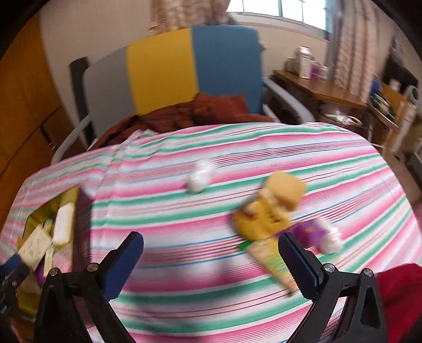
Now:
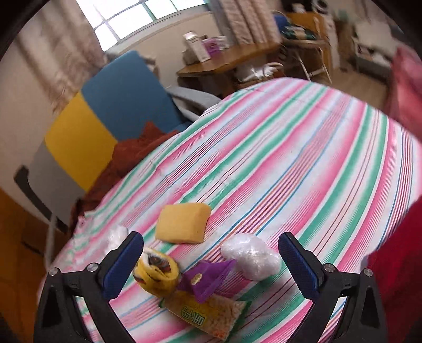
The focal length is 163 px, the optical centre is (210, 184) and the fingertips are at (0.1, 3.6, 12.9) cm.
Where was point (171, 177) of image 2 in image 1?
[274, 152]
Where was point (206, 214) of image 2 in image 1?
[302, 193]
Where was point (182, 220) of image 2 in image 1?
[294, 188]
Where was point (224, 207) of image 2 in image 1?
[312, 196]
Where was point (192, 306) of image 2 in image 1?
[279, 257]
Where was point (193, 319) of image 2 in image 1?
[276, 268]
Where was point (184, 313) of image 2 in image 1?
[270, 260]
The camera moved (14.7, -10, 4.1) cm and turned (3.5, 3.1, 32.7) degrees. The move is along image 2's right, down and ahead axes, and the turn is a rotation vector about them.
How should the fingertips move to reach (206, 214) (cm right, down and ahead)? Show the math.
Same point in image 1: (302, 193)
Lens distortion: too large to triangulate
Estimated depth ≈ 22.2 cm
Right of the camera = (x - centre x) * depth / focal length = (206 - 210) * 22.2 / 163 = -0.5 cm
Down from the camera = (y - centre y) * depth / focal length = (214 - 184) * 22.2 / 163 = 4.1 cm
From the fingertips = (right, down, depth) - fingertips = (-0.5, 4.1, 22.2) - (0.1, 3.6, 12.9) = (-0.6, 0.5, 9.3) cm
Would closing now pinch that exact spot? no
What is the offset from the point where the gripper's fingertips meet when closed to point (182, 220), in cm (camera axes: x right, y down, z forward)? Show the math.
Same point in image 1: (294, 188)
Lens distortion: too large to triangulate
Estimated depth ≈ 21.1 cm
Right of the camera ≈ -3.7 cm
Down from the camera ≈ 4.8 cm
From the fingertips = (right, down, depth) - fingertips = (-3.7, 4.8, 21.1) - (0.1, 3.6, 12.9) = (-3.8, 1.2, 8.2) cm
Would closing now pinch that exact spot? no
